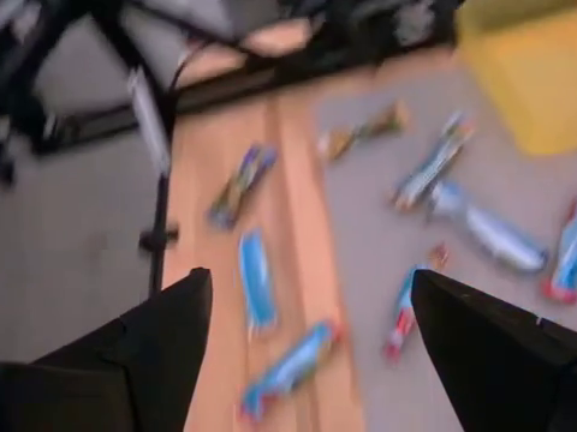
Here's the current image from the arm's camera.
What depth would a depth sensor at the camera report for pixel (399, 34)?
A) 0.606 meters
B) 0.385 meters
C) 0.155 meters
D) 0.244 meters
A
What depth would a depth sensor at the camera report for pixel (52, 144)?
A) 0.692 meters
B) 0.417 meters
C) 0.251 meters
A
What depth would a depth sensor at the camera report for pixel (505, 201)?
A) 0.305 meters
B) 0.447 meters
B
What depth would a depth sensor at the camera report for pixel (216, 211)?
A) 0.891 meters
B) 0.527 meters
B
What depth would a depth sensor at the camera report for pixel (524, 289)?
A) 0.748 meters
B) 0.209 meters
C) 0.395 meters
C
